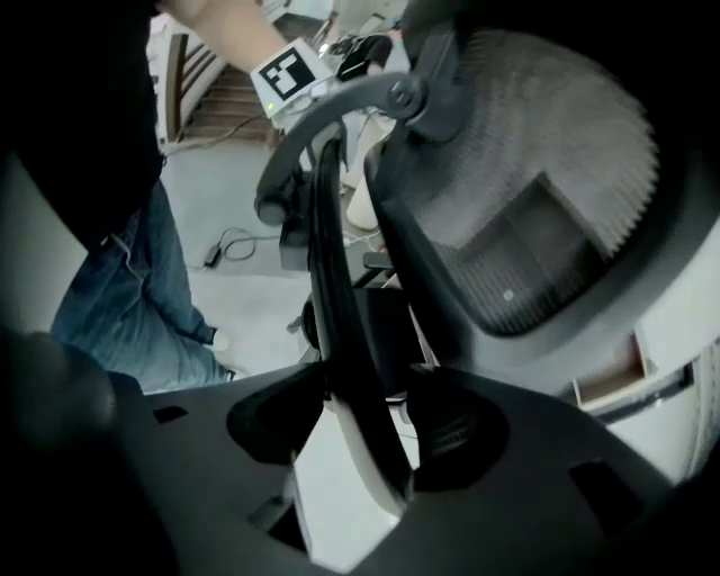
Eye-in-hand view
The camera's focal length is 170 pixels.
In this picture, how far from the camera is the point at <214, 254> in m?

0.730 m

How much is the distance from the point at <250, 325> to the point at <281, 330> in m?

0.200 m

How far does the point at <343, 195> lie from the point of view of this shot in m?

1.443 m

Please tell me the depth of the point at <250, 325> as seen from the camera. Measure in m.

0.914 m

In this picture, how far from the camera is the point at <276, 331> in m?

0.957 m

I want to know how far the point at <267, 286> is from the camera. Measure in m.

0.905 m

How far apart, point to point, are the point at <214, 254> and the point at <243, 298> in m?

0.346 m

